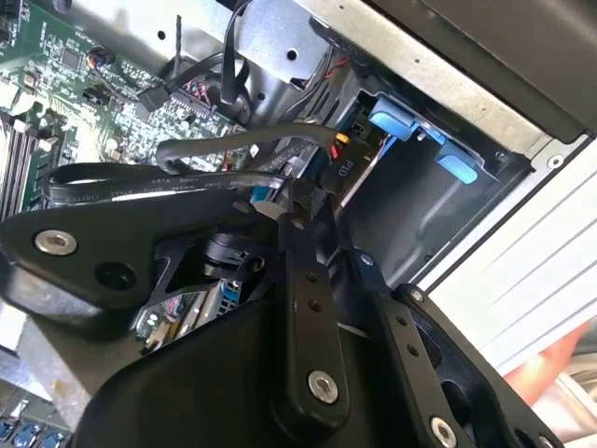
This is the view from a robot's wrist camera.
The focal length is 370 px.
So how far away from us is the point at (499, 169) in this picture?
That's 5.7 inches.

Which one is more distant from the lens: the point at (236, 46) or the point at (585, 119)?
The point at (236, 46) sits farther back.

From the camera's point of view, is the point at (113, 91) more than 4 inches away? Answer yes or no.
yes

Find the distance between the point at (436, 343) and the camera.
It's roughly 4.0 inches from the lens.

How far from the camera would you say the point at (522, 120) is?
The depth is 4.8 inches.

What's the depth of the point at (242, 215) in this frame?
Looks like 4.3 inches.

